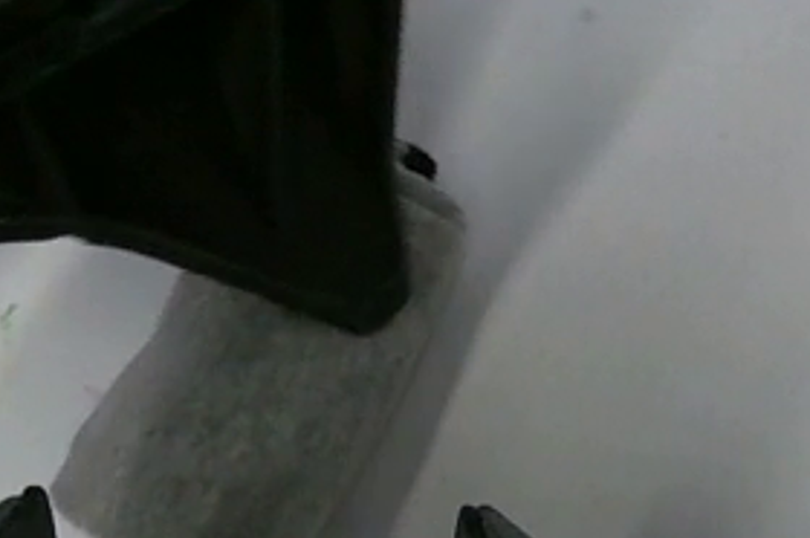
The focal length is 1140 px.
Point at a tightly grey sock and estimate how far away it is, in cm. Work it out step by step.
Position in the image: (206, 470)
Edge pixels: (169, 302), (379, 436)
Size in the image = √((379 − 169)² + (436 − 302)²) = 249 px
Actual size ≈ 4.5 cm
Depth = focal length × actual size ÷ size in the image = 1140 × 4.5 ÷ 249 = 20.6 cm
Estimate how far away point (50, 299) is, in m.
0.258
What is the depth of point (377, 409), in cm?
20.7
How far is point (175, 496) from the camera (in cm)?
18.8
